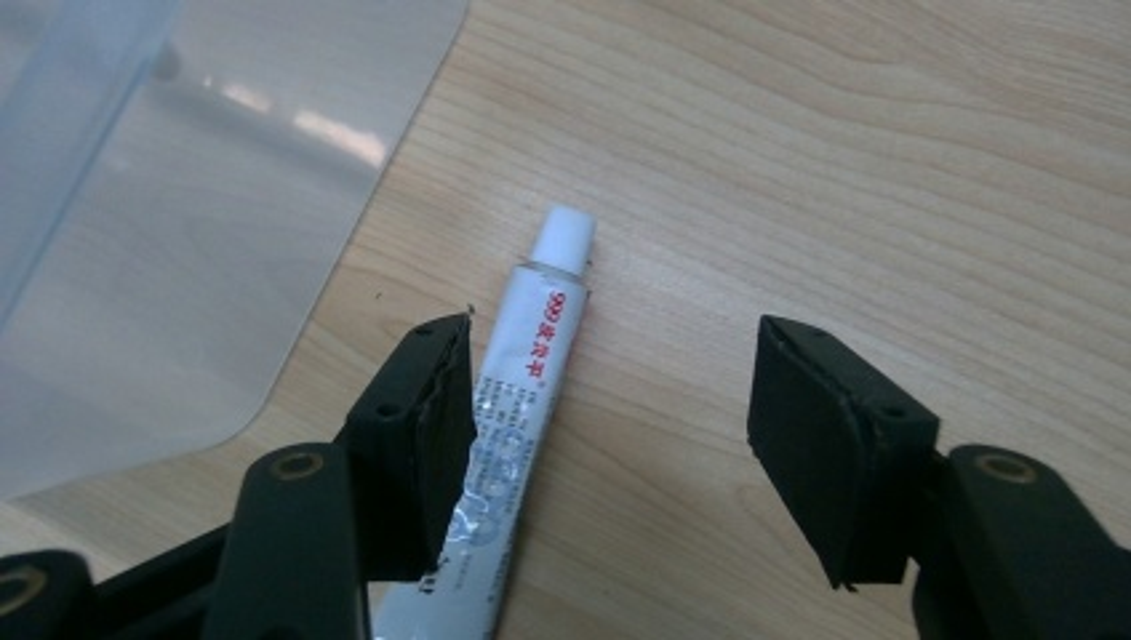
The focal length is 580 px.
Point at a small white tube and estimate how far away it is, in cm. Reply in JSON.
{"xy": [441, 606], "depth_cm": 14.5}
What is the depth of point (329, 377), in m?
0.17
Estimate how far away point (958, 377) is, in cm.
16.0
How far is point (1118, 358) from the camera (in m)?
0.16
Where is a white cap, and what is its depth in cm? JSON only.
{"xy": [564, 244], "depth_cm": 16.0}
